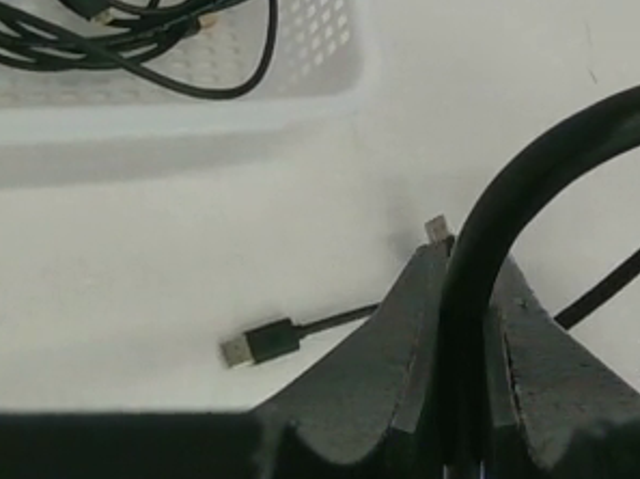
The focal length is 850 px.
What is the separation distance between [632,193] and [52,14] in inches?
16.26

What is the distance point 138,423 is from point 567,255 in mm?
574

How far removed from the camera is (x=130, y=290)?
19.09 inches

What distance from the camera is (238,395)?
487 mm

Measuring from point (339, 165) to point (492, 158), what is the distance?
11.5cm

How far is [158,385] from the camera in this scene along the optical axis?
0.476m

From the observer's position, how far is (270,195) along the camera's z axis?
0.524 meters

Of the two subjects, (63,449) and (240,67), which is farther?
(240,67)

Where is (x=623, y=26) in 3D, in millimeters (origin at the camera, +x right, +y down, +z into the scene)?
(250, -176, 662)

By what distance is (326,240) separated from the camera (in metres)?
0.528

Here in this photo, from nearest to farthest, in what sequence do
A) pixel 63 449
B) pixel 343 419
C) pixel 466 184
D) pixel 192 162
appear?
pixel 63 449 → pixel 343 419 → pixel 192 162 → pixel 466 184

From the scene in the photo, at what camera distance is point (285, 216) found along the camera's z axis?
1.716 ft

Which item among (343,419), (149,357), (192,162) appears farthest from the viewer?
(192,162)

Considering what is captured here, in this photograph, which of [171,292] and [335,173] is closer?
[171,292]

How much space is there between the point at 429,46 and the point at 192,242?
0.222 m

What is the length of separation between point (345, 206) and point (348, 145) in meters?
0.041

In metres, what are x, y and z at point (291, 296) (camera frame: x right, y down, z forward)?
(-0.015, 0.033, 0.512)

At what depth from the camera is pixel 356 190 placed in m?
0.544

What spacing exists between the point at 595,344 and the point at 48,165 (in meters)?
0.362

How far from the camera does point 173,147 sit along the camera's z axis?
513 mm

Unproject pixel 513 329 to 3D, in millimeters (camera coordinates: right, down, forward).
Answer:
(23, 11, 101)

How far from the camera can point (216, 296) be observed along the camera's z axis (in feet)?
1.633
